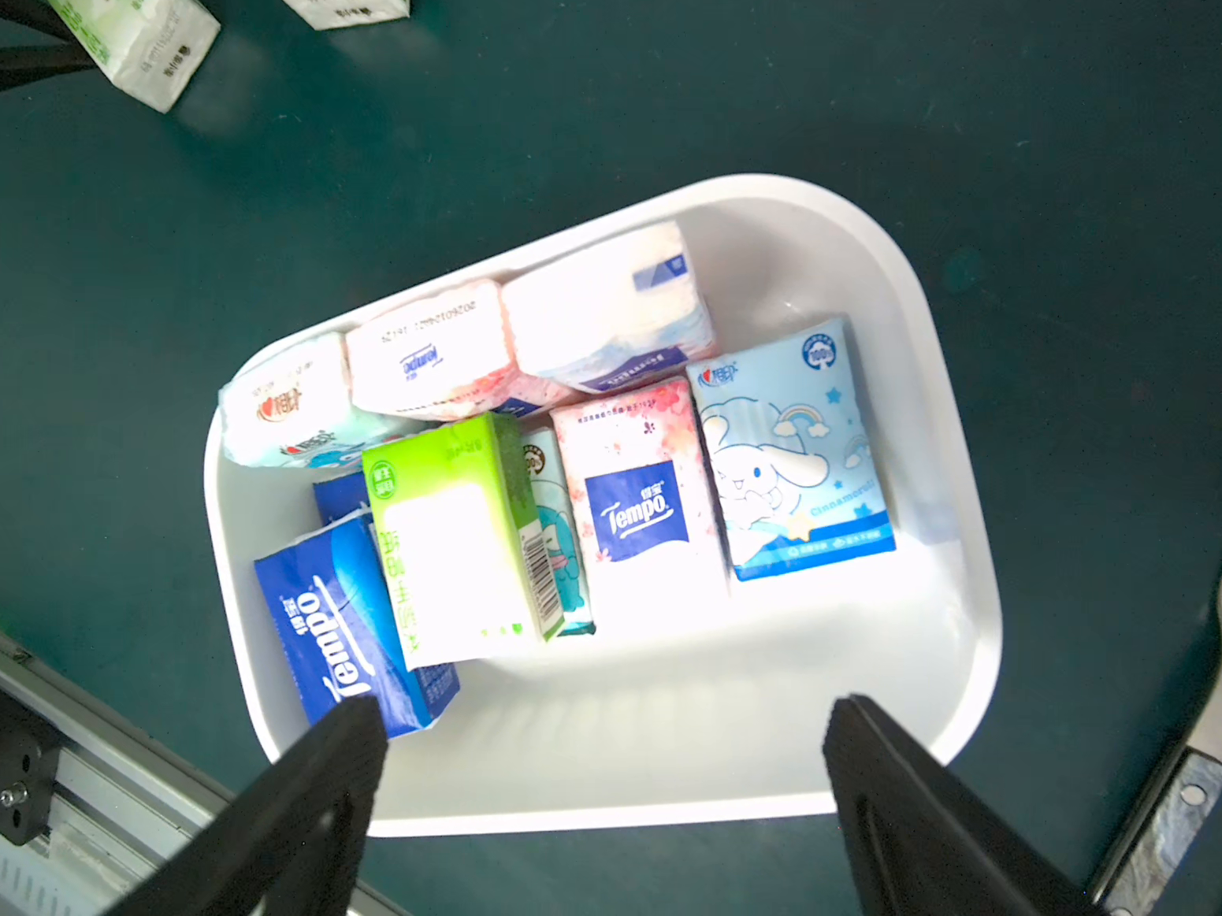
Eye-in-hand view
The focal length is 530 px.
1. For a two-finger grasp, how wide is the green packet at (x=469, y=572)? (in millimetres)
I'd put it at 55 millimeters.
